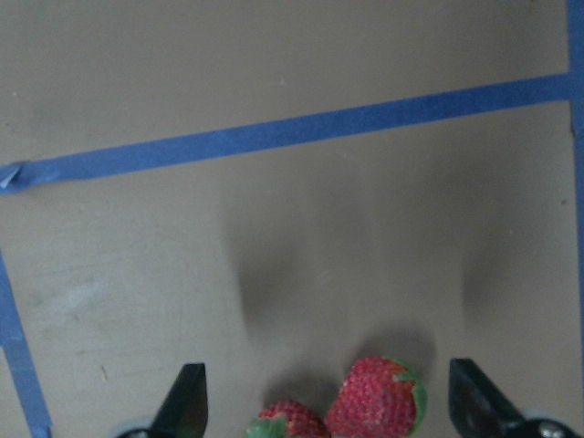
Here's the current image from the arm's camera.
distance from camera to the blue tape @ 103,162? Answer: It's about 16 centimeters away.
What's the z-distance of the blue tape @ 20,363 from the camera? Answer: Around 17 centimeters.
